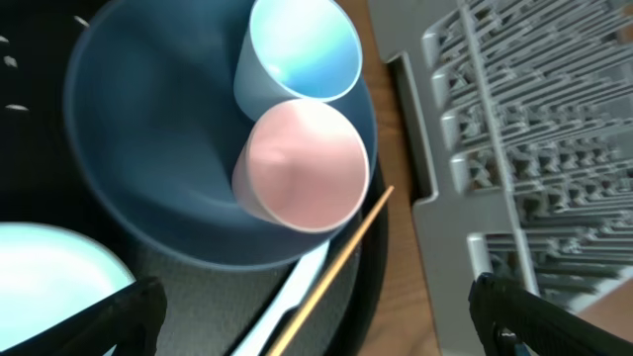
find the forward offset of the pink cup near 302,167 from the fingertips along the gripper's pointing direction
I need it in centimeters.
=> 13.3
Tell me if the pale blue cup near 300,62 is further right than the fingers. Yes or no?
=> no
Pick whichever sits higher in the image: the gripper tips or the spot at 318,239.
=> the spot at 318,239
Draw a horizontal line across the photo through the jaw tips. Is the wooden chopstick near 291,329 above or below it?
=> below
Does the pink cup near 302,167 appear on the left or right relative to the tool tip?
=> left
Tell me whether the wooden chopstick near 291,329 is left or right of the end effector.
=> left
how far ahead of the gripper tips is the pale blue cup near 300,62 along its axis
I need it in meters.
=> 0.189
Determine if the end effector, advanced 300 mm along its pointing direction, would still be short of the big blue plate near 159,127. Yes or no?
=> no
